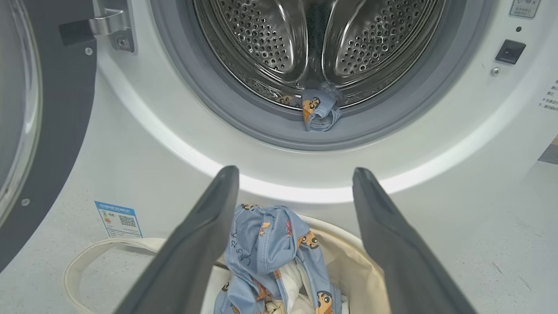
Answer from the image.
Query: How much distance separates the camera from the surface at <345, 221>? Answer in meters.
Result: 0.426 meters
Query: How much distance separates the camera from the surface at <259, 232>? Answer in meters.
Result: 0.357 meters
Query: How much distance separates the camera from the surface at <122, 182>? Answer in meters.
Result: 0.447 meters
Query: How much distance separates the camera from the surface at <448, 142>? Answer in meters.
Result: 0.336 meters
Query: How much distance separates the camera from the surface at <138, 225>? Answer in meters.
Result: 0.513 meters
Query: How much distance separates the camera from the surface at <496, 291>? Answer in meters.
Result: 0.593 meters
